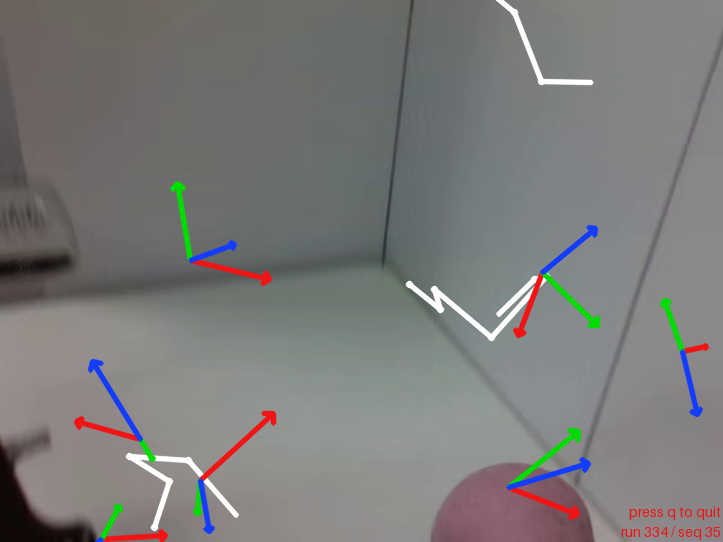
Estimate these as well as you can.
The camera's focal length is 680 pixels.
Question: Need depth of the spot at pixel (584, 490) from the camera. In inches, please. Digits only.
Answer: 22.5

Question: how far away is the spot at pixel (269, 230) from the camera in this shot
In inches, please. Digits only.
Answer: 31.7

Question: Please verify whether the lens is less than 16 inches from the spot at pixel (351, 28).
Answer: No

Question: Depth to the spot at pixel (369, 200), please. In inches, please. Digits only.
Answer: 32.9

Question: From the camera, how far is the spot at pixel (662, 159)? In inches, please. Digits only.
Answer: 18.3

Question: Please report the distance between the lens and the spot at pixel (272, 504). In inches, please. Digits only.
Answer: 20.9

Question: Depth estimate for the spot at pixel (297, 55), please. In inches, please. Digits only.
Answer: 28.5

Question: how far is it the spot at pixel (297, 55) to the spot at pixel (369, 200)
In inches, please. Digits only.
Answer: 7.7

